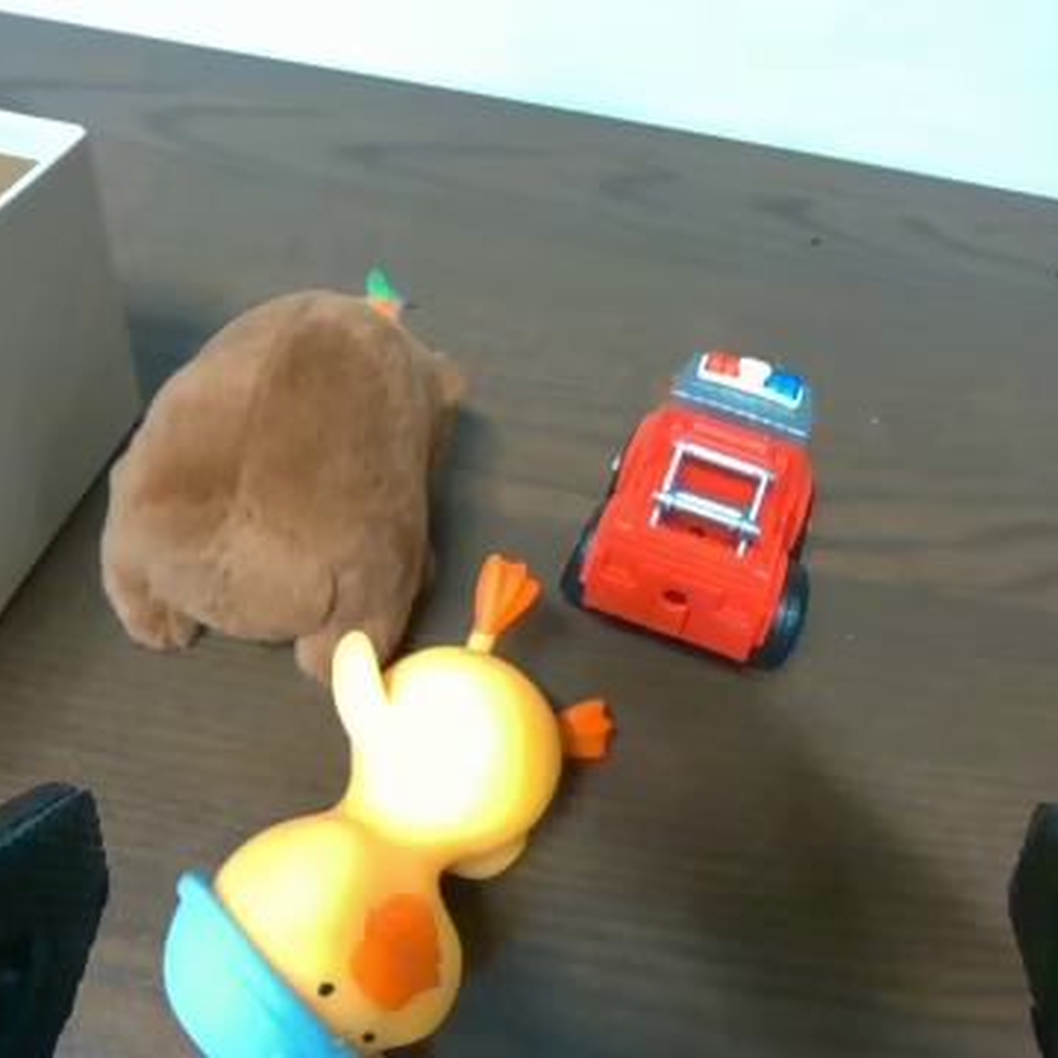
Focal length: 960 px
> is the plush toy at [268, 483] thinner than 4 cm across
No
